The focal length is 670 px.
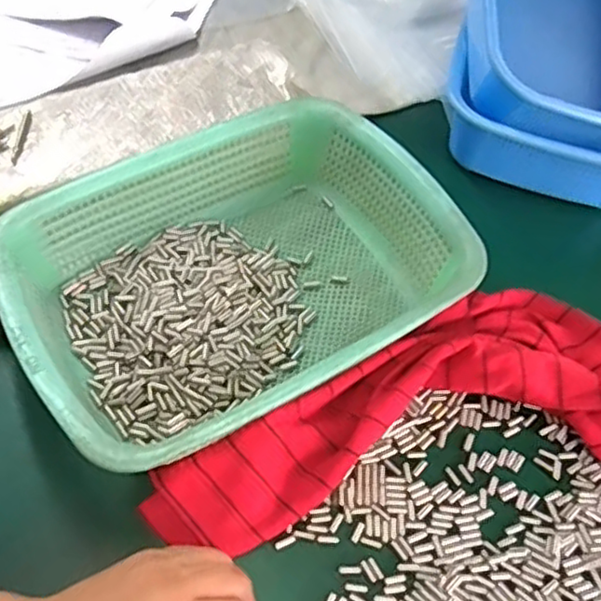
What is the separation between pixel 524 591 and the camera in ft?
1.379

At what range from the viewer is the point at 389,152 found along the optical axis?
0.509 meters

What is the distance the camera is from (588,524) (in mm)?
447

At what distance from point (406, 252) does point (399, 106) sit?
0.704ft

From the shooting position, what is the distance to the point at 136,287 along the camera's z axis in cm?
49.2

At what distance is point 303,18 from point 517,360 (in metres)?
0.461

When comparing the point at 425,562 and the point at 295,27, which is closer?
the point at 425,562

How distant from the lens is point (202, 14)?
2.357 feet

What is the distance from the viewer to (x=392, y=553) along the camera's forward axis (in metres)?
0.425

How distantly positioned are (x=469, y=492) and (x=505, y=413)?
0.221 feet

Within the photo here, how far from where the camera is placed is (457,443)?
47.1 centimetres

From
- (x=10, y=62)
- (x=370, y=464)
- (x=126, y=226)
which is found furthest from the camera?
(x=10, y=62)

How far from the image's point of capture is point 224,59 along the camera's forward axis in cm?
62.9

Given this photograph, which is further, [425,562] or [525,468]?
[525,468]

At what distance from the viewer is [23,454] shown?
43.5 centimetres

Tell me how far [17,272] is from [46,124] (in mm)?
175

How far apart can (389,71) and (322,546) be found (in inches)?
18.81

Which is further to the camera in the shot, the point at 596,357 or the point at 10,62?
the point at 10,62

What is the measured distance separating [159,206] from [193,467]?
20.5 centimetres

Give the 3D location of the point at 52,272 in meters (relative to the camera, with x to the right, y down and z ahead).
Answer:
(-0.182, -0.021, 0.490)

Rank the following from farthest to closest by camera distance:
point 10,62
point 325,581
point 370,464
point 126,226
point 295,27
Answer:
point 295,27
point 10,62
point 126,226
point 370,464
point 325,581

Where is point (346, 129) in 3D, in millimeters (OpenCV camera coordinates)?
(36, -135, 527)

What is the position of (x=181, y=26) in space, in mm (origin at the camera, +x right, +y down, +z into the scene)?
(-123, -282, 682)
